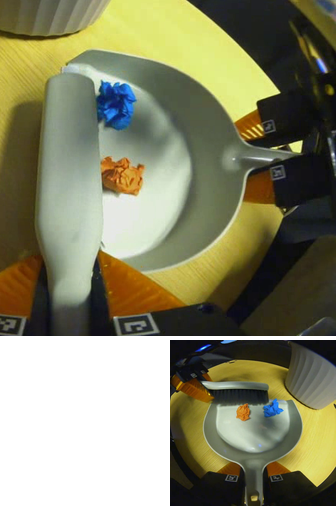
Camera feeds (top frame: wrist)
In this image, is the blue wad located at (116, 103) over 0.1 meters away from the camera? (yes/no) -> yes
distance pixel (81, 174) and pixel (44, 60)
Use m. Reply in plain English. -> I'd say 0.167 meters.
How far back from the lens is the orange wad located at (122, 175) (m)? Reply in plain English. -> 0.195 meters.
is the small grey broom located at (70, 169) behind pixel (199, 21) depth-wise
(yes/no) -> no
